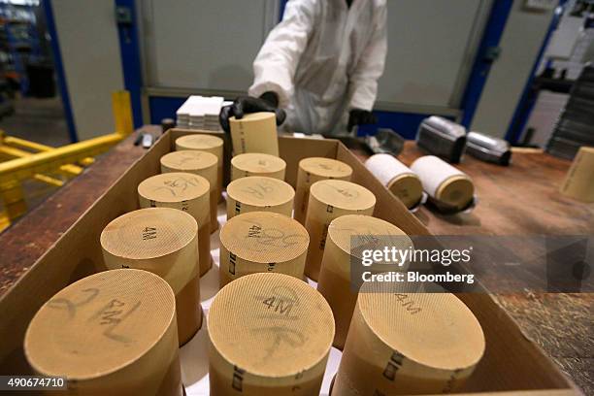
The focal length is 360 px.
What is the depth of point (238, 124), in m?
0.68
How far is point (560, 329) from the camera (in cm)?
50.7
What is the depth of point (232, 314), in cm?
36.3
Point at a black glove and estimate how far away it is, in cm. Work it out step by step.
Position in the image: (250, 108)
Endpoints: (218, 115), (278, 104)
Span in the image = sqrt((278 - 218)^2 + (115 - 104)^2) = 61 px
Real span: about 12.7 cm
Depth = focal length * real span / span in the image = 360 * 12.7 / 61 = 75.0 cm
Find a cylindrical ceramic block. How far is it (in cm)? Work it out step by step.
Position in the image: (160, 256)
Endpoints: (128, 213), (201, 323)
Span in the image = sqrt((201 - 128)^2 + (323 - 213)^2) = 132 px
Real span: about 15.8 cm
Depth = focal length * real span / span in the image = 360 * 15.8 / 132 = 43.1 cm
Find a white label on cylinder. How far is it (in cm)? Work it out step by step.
Position in the image: (433, 172)
Endpoints: (411, 168), (465, 175)
Span in the image = sqrt((465 - 411)^2 + (175 - 168)^2) = 54 px
Real span: about 11.5 cm
Depth = focal length * real span / span in the image = 360 * 11.5 / 54 = 76.7 cm
